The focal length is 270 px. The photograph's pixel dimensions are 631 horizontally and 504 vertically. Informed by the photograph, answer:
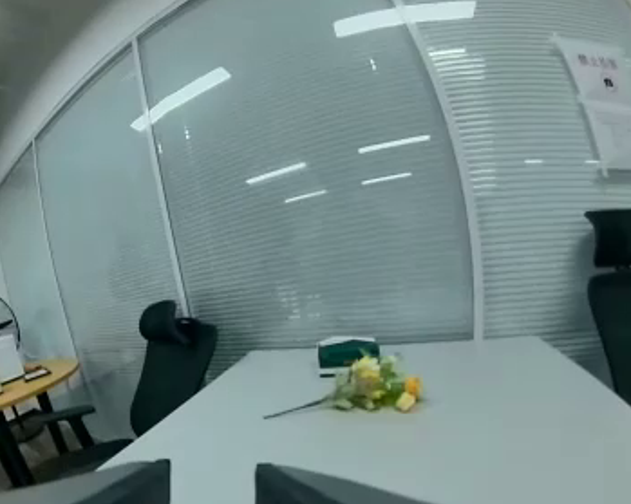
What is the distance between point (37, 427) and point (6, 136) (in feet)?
8.837

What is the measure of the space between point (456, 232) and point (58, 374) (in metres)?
1.779

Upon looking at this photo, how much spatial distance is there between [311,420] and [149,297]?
3.335 feet

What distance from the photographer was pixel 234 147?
3.371ft

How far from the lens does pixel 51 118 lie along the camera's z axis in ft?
4.079

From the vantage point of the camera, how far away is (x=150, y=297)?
3.648 ft

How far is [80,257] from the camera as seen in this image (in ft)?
3.975

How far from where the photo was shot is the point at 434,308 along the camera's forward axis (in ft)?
2.968

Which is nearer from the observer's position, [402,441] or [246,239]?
[402,441]

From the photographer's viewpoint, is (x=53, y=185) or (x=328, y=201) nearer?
(x=328, y=201)

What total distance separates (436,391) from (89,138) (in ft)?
6.098

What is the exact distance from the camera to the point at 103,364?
121.0 centimetres

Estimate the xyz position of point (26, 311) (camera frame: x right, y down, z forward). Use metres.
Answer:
(-2.351, 0.347, 1.398)

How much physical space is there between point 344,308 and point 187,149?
0.886m

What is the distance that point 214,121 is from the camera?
1042 mm

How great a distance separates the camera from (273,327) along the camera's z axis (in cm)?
100.4

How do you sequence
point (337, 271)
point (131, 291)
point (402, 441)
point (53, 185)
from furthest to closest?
point (53, 185), point (131, 291), point (337, 271), point (402, 441)

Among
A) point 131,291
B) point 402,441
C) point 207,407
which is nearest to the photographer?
point 402,441

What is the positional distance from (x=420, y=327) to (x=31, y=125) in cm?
267.0

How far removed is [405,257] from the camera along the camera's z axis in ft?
3.025

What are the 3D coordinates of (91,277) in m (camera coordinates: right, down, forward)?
(-1.238, 0.077, 1.199)

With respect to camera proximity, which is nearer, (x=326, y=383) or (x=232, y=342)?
(x=326, y=383)

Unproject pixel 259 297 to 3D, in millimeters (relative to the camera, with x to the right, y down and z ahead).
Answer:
(-206, 167, 1013)
